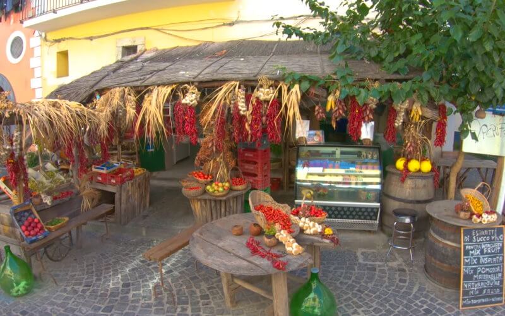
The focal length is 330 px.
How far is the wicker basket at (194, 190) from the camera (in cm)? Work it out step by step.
Edges: (181, 192), (204, 188)
Physical size ~ 39.8 cm
Size in the image = sqrt((204 - 181)**2 + (192 - 188)**2) = 23 px
Distance = focal length * physical size / size in the image = 330 * 39.8 / 23 = 571.0 cm
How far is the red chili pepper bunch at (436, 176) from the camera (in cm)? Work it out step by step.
Edges: (434, 165), (437, 187)
Physical size ~ 36.7 cm
Size in the image = sqrt((437 - 434)**2 + (187 - 165)**2) = 22 px
Distance = focal length * physical size / size in the image = 330 * 36.7 / 22 = 550.5 cm
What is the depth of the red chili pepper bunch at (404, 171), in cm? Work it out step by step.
Edges: (408, 161), (400, 180)
Physical size ~ 33.3 cm
Size in the image = sqrt((408 - 400)**2 + (180 - 161)**2) = 21 px
Distance = focal length * physical size / size in the image = 330 * 33.3 / 21 = 523.3 cm
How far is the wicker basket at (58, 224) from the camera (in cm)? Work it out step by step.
Edges: (46, 228), (68, 217)
Physical size ~ 36.7 cm
Size in the image = sqrt((68 - 46)**2 + (228 - 217)**2) = 25 px
Distance = focal length * physical size / size in the image = 330 * 36.7 / 25 = 484.4 cm
